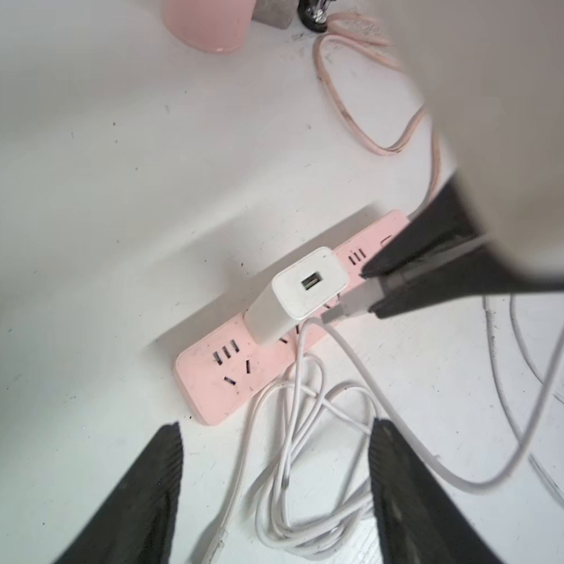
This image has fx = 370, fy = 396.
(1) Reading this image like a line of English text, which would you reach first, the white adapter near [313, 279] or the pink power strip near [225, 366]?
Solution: the pink power strip
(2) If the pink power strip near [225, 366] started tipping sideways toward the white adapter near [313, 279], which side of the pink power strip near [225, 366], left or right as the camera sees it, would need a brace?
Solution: right
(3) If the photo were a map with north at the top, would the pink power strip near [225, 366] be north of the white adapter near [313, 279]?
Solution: no
